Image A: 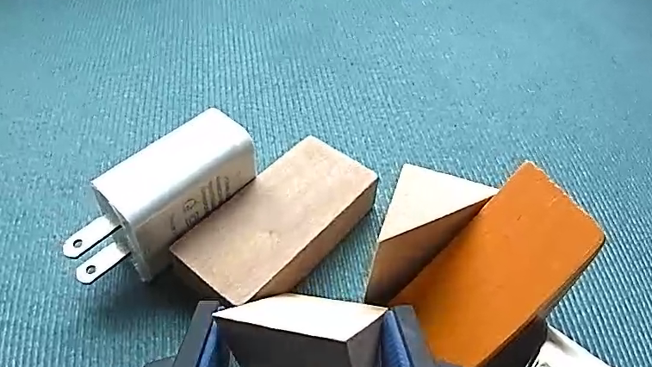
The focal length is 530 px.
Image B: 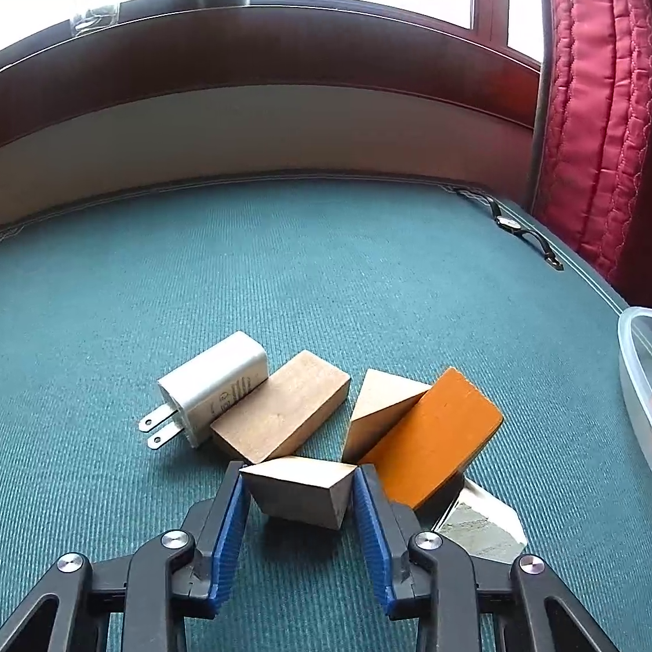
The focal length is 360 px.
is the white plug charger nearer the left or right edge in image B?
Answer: left
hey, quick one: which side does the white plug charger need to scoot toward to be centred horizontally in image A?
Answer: right
